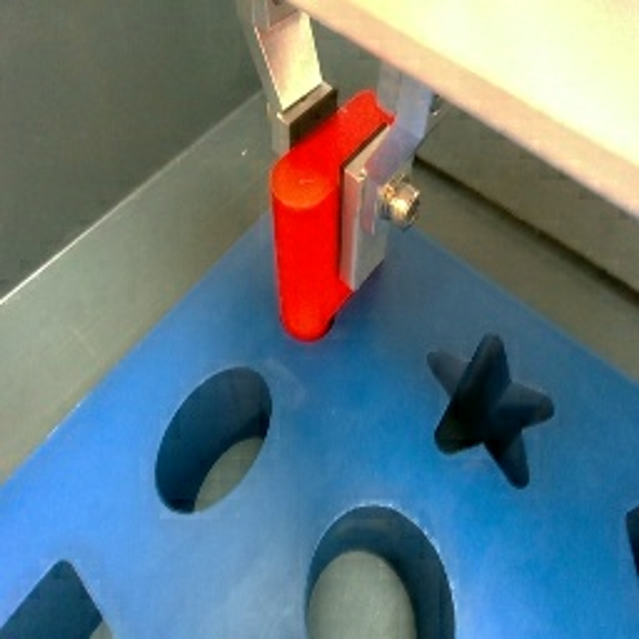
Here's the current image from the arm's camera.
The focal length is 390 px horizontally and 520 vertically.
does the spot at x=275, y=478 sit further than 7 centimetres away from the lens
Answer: yes
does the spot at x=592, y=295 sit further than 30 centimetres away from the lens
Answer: no
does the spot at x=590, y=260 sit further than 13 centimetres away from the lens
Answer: yes
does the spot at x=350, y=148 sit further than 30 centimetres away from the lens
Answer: no
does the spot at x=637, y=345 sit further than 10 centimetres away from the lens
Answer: yes
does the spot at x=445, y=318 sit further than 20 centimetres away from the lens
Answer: no
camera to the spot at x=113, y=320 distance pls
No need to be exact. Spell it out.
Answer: twenty-two centimetres
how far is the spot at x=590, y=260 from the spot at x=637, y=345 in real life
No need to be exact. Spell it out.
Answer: four centimetres
